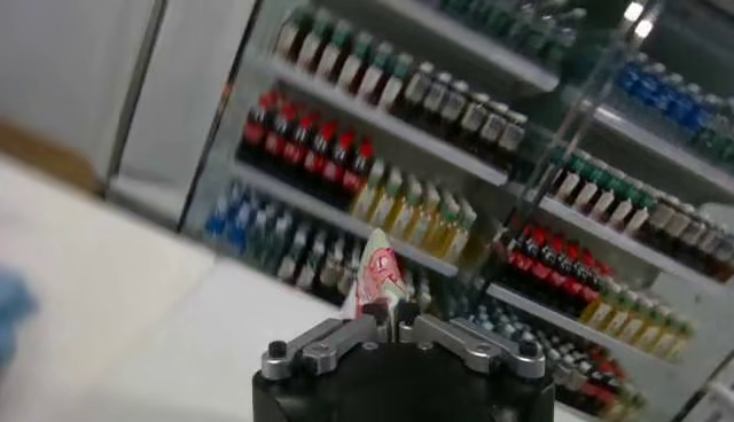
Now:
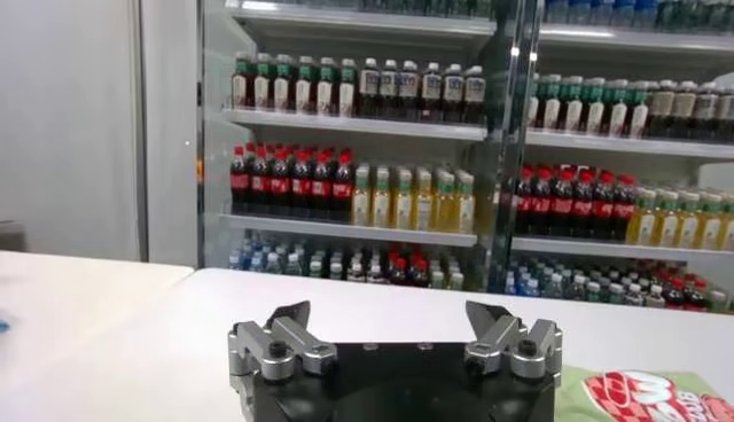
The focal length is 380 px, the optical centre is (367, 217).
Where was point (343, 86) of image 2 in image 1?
[391, 81]
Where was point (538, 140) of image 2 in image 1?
[546, 205]
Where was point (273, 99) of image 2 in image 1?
[317, 63]
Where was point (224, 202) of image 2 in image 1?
[231, 145]
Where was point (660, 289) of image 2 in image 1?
[587, 367]
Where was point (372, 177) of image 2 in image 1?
[384, 179]
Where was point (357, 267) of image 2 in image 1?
[338, 256]
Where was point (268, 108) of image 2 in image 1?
[309, 71]
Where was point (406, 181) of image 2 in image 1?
[415, 196]
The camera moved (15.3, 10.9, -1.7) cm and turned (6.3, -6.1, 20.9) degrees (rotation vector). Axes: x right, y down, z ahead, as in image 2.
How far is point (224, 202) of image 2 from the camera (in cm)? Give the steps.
Match in image 1: (231, 145)
Lens distortion: small
Without the rotation = (231, 145) rotated by (-6.3, 6.1, -20.9) degrees = (267, 232)
Disparity in x = 267 - 224 = 43 px
Pixels from centre = 267 - 367 = -100 px
Depth = (focal length · move right - pixels from centre · move ahead) / disparity = (380 · 15.3 - (-100) · (-1.7)) / 43 = (5814 - 170) / 43 = 5644 / 43 = 131.3 cm
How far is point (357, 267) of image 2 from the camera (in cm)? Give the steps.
Match in image 1: (338, 256)
Lens distortion: small
Without the rotation = (338, 256) rotated by (-6.3, 6.1, -20.9) degrees = (401, 299)
Disparity in x = 401 - 357 = 44 px
Pixels from centre = 401 - 367 = 34 px
Depth = (focal length · move right - pixels from centre · move ahead) / disparity = (380 · 15.3 - 34 · (-1.7)) / 44 = (5814 - (-57.8)) / 44 = 5871.8 / 44 = 133.5 cm
